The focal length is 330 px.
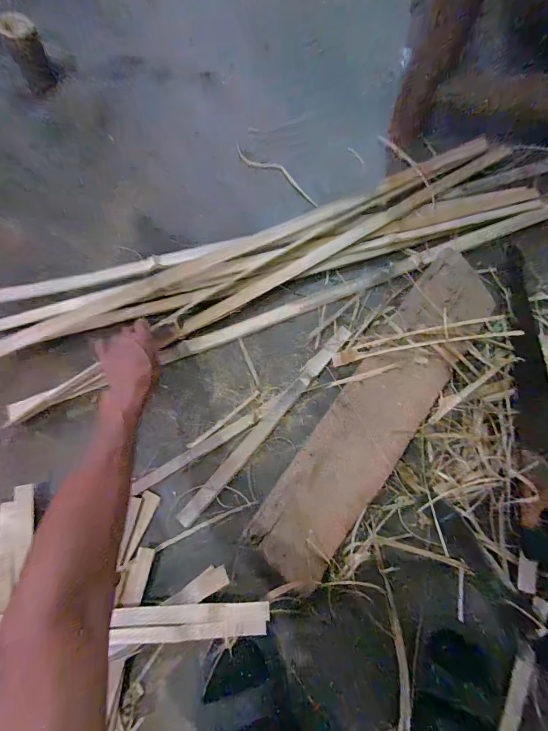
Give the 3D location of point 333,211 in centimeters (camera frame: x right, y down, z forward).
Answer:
(10.9, -28.2, 61.0)

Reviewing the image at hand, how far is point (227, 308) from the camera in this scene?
57.7 cm

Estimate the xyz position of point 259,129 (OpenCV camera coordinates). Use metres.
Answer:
(-0.030, -0.495, 0.699)

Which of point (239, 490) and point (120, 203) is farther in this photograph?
point (120, 203)

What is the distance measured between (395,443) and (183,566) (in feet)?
1.15

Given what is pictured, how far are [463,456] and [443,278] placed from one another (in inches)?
11.07

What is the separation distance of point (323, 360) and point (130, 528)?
1.264 ft

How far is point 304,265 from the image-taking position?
587mm

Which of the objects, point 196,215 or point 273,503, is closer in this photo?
point 273,503

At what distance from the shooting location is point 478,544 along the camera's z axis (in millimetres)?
487

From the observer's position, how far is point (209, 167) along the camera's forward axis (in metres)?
0.66

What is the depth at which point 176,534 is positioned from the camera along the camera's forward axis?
1.596 ft

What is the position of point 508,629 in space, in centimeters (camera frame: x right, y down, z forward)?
(32.3, 36.5, 46.0)

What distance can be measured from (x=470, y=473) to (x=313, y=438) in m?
0.24

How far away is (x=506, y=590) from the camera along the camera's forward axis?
1.537 feet

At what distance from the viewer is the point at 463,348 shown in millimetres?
508

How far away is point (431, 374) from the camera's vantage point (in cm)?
50.3

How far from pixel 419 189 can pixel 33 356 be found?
29.89 inches

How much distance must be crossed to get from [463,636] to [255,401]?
1.423 ft

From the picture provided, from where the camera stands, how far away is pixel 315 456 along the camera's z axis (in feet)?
1.57
